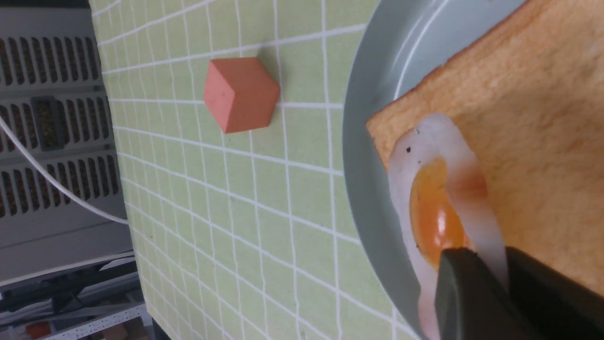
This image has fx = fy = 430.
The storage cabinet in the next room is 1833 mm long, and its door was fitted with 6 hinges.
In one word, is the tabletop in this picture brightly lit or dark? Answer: Bright
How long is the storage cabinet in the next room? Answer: 1833 mm
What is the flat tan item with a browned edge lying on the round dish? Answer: A slice of bread
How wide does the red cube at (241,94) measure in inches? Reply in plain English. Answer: Best guess: 2.1 inches.
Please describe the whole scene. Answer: A dark gripper is at a white and orange item that looks like a fried egg, over bread on a blue-grey plate. The plate sits on a pale green surface with a white grid, and a red cube is nearby. On the left there is grey equipment with rows of slots and a white cable.
